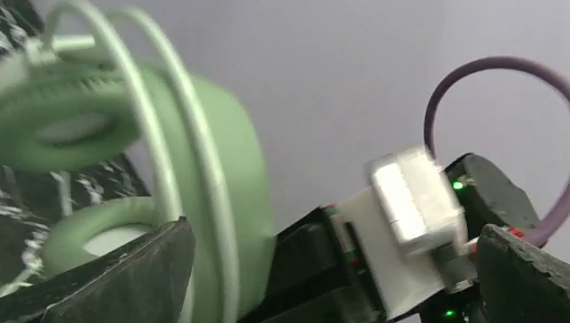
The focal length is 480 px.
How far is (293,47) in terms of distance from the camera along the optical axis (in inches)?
28.35

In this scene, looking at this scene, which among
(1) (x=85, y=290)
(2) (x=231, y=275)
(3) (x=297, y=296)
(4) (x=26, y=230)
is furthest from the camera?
(4) (x=26, y=230)

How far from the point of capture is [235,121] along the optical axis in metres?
0.211

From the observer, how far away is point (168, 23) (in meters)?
0.780

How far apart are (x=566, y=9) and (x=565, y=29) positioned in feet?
0.079

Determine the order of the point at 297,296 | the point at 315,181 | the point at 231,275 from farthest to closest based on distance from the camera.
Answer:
the point at 315,181 → the point at 297,296 → the point at 231,275

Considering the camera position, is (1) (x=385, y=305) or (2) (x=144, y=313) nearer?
(2) (x=144, y=313)

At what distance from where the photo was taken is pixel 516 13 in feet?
1.930

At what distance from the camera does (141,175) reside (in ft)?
2.672

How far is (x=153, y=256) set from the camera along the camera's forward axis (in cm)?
12.4

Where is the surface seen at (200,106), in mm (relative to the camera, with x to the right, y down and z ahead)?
(-34, -22, 200)

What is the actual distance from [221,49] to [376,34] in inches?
9.51

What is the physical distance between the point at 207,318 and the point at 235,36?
601 millimetres

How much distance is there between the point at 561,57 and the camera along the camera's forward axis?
577mm

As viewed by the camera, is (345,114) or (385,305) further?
(345,114)

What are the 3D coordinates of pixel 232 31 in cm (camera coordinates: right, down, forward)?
(-7.8, -19.7, 74.8)

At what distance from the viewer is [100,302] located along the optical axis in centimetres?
9.8

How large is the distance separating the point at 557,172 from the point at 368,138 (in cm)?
26.4

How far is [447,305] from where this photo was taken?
0.285m

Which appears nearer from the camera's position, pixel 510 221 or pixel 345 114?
pixel 510 221

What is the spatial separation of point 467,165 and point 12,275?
0.518m

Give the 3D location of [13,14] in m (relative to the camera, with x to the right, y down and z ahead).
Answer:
(-0.404, -0.220, 0.770)

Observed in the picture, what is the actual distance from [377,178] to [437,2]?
0.527 metres
